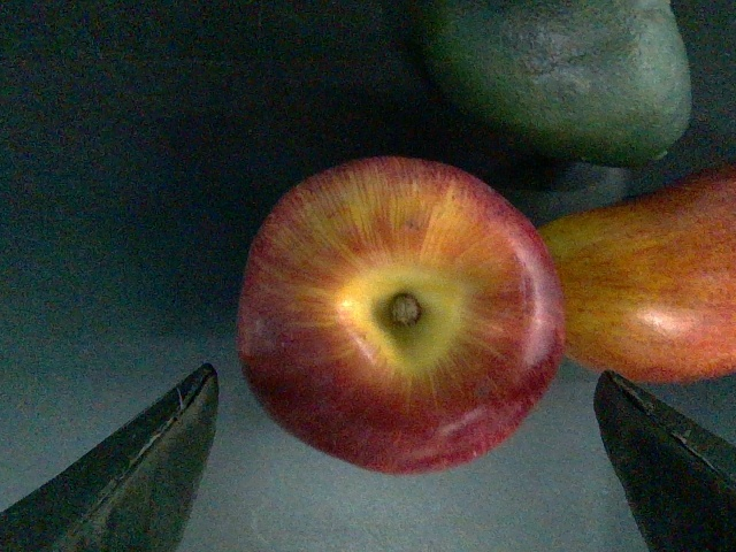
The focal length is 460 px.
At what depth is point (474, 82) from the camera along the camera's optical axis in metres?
0.13

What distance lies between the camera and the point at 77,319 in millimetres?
143

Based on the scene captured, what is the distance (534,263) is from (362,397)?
0.04m

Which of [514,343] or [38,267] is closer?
[514,343]

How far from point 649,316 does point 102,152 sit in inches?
6.63

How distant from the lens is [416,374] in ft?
0.30

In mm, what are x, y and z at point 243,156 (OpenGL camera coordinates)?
(-41, 41, -152)

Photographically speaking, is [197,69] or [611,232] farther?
[197,69]

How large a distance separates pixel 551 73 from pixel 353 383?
9.7 centimetres

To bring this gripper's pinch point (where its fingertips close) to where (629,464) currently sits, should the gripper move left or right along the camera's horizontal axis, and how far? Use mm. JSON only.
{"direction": "right", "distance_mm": 43}

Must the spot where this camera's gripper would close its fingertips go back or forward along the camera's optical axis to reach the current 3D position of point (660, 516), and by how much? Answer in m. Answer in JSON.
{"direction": "back", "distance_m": 0.019}

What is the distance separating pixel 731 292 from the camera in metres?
0.12

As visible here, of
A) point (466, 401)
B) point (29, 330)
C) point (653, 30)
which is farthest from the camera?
point (29, 330)

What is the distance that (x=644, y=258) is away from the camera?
0.12 m

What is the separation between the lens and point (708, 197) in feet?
0.42

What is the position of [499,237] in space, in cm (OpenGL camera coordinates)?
(2.7, 0.9, -9.5)

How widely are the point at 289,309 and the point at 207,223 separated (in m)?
0.07

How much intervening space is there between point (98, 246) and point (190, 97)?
0.06 meters

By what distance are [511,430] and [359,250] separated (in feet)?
0.16

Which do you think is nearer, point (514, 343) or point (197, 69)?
point (514, 343)

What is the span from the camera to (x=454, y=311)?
0.09 meters

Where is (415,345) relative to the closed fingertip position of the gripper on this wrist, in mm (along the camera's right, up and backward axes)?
(2, 10, 8)

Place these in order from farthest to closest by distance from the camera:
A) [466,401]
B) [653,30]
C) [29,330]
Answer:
[29,330] → [653,30] → [466,401]

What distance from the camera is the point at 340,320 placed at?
9.1cm

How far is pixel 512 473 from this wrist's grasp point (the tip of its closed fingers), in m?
0.09

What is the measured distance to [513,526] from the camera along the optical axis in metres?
0.16

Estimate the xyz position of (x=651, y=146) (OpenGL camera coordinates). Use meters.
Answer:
(0.087, 0.041, -0.138)
